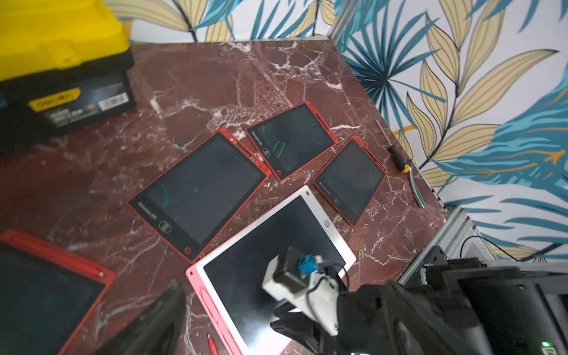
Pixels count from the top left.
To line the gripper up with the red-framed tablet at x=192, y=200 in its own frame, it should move 16.4 cm to the left and 10.9 cm down.
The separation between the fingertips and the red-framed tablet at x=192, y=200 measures 31.0 cm.
